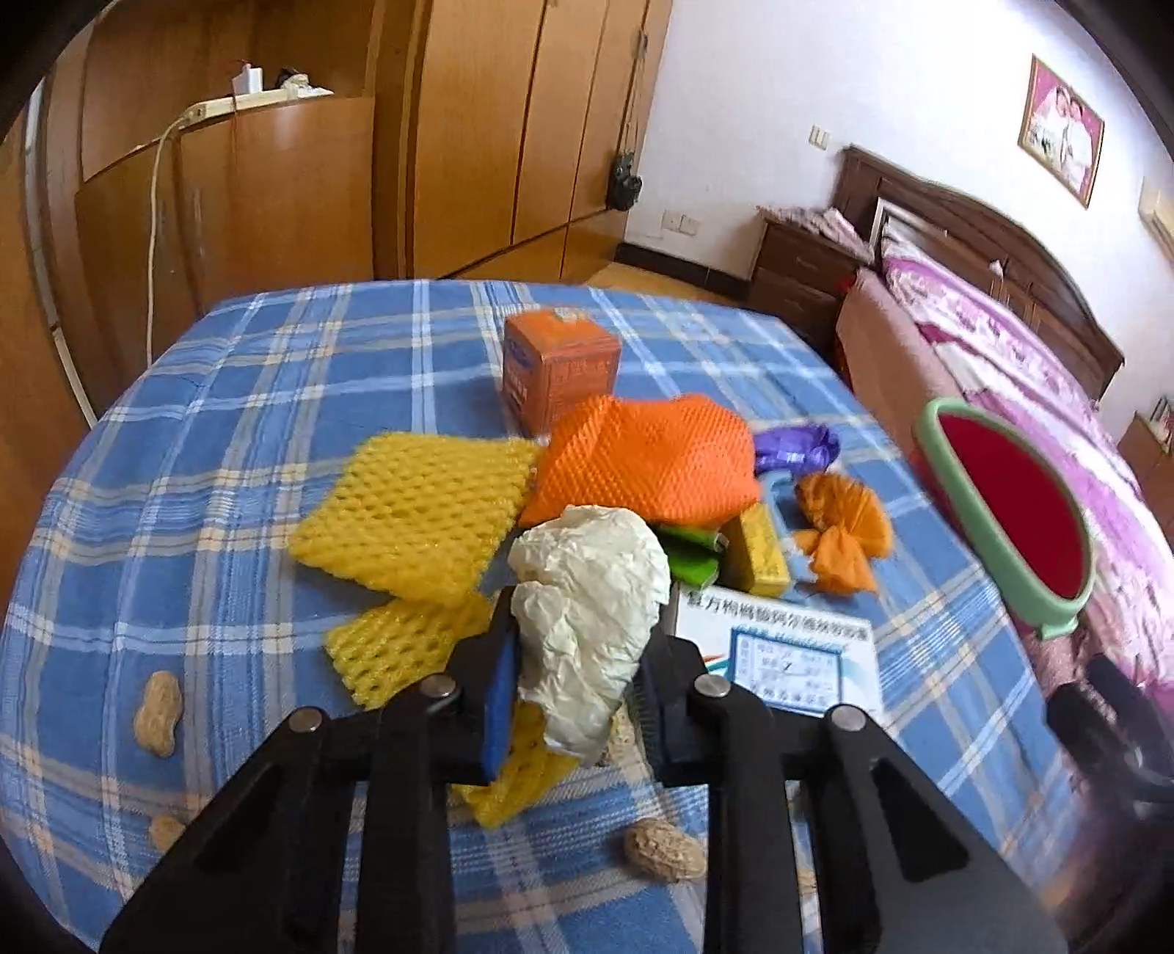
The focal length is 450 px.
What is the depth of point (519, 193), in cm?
95.1
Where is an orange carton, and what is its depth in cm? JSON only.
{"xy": [560, 367], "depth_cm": 19.9}
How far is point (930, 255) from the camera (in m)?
1.336
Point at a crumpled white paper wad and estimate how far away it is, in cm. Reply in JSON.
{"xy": [587, 610], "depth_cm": 9.7}
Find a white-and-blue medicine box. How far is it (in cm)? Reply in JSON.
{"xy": [792, 660], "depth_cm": 13.6}
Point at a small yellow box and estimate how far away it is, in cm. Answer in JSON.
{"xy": [760, 550], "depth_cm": 16.2}
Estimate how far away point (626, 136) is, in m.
1.373
